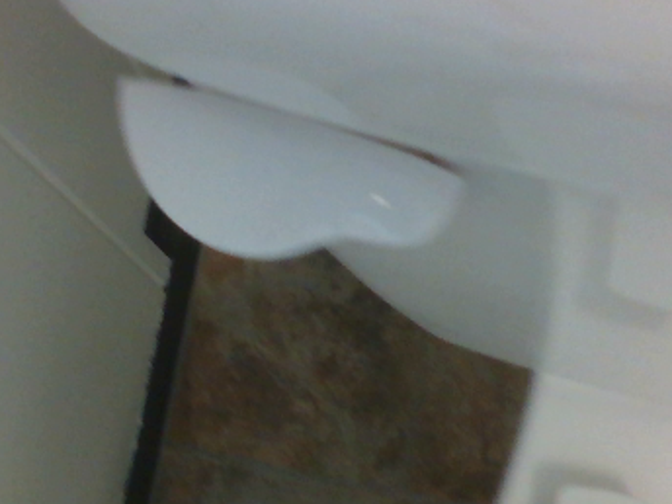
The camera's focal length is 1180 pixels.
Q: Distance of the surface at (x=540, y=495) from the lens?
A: 44.4 cm.
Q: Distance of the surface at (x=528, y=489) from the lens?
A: 44.6 cm.
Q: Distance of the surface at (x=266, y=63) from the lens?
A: 20.0 cm.
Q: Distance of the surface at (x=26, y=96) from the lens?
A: 50.1 cm.
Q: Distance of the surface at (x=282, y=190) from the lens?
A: 22.0 cm.
